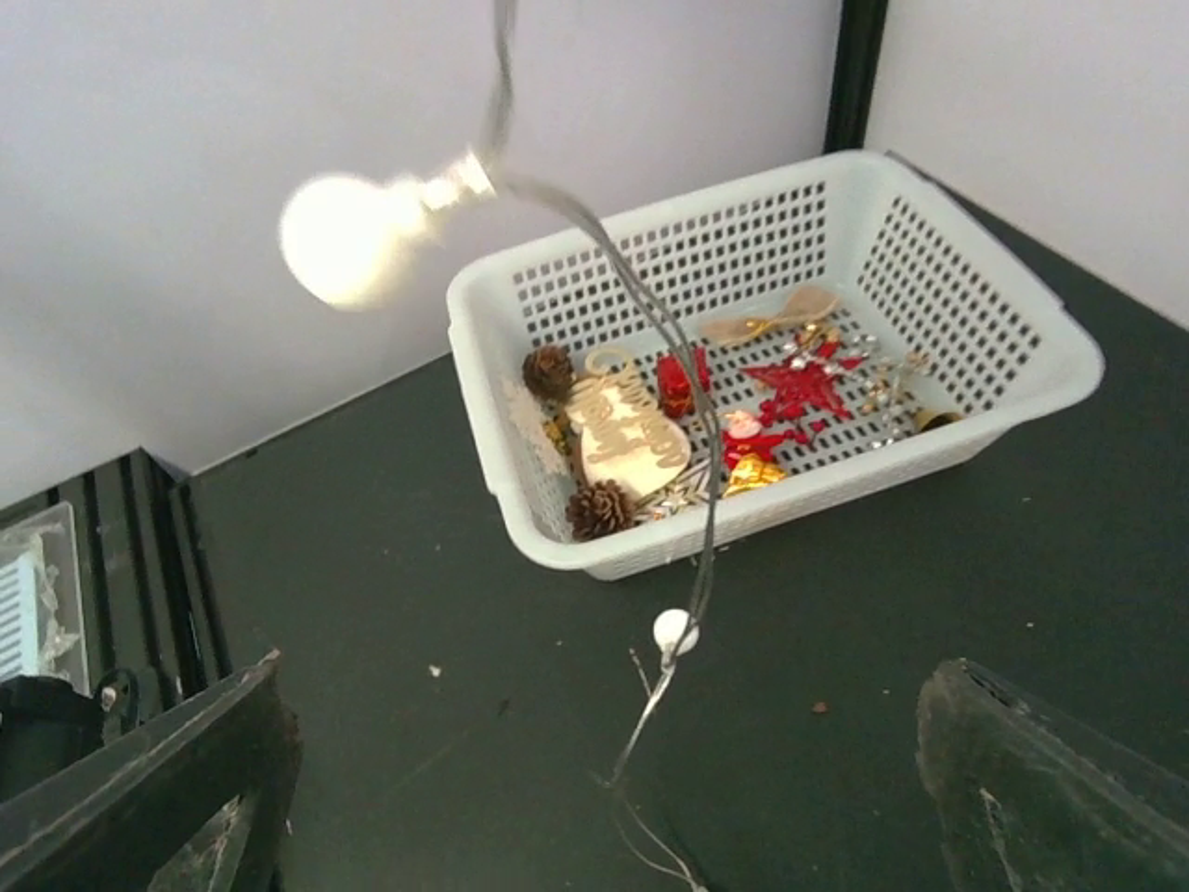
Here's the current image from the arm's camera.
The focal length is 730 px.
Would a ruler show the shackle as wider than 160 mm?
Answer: I can't find the shackle in this picture.
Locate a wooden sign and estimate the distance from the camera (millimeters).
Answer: (641, 437), 500 mm
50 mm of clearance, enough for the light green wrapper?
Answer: I can't answer that: there isn't a light green wrapper in the photo.
